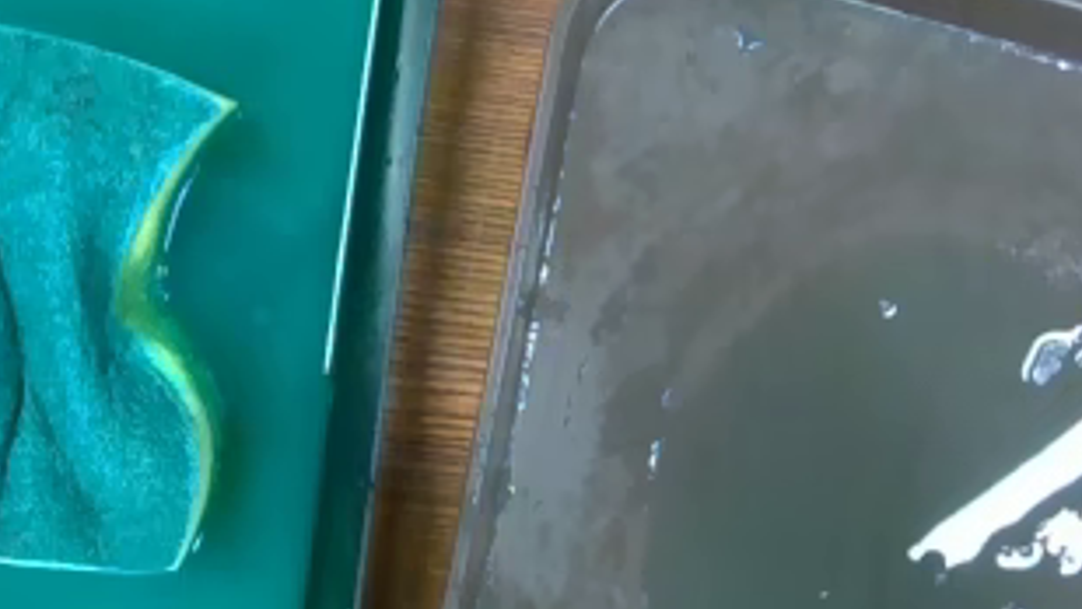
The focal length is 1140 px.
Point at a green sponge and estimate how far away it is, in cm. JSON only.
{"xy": [43, 134], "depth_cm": 23.3}
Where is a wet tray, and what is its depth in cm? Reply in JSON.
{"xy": [1038, 334], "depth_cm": 32.1}
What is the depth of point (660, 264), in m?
0.296
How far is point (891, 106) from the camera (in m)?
0.307
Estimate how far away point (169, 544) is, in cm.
24.3
